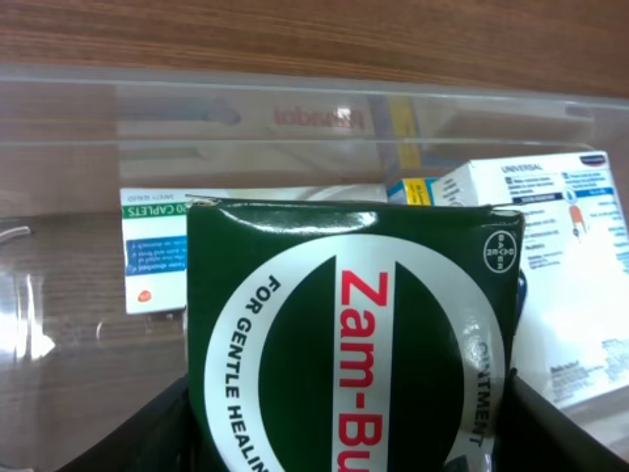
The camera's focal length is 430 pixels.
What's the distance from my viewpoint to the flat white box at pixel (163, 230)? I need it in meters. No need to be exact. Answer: about 0.18 m
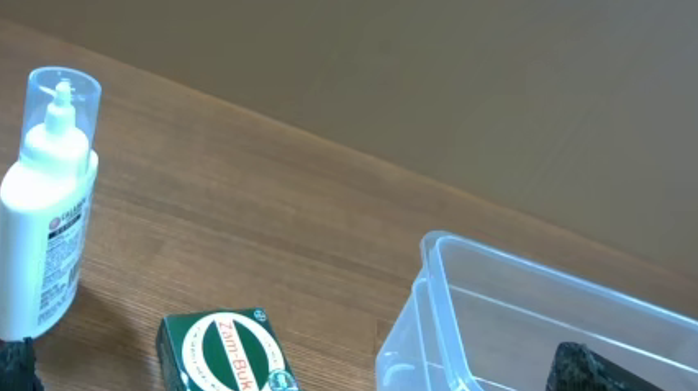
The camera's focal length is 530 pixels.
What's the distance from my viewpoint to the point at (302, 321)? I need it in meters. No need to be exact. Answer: about 0.36 m
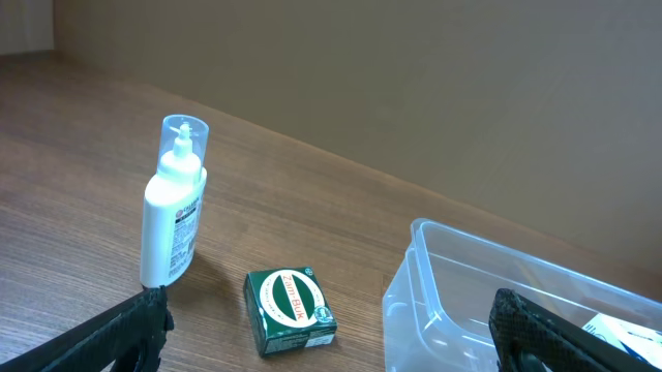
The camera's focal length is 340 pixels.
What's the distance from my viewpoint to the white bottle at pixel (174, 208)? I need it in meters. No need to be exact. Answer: about 0.23 m
